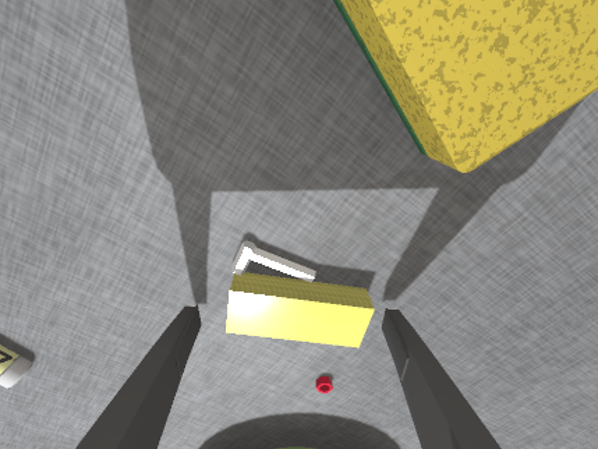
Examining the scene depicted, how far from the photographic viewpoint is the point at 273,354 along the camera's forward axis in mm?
165

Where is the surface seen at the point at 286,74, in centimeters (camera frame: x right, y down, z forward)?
(-0.5, -5.4, 10.1)

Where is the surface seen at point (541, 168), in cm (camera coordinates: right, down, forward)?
(10.2, -2.3, 12.1)

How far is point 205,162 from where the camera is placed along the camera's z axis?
4.43 inches

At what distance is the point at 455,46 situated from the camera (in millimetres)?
73

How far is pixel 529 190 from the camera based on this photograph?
125 mm

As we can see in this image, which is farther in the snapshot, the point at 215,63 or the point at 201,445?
the point at 201,445

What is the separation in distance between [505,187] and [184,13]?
14.2 cm

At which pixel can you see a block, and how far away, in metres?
[299, 310], 0.130 metres

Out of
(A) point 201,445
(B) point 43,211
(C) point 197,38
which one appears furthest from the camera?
(A) point 201,445

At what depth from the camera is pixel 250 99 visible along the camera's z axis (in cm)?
10.3

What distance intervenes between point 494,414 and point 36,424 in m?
0.335

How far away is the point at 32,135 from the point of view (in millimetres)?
105

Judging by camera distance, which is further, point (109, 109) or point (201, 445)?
point (201, 445)

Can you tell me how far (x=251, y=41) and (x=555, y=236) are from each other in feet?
0.526

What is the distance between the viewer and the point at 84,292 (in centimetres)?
13.8

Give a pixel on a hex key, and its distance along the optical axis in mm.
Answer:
[269, 260], 127 mm

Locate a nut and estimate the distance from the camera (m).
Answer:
[324,384], 0.171 m

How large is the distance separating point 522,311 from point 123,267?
0.708 ft

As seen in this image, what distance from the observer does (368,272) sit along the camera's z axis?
141mm
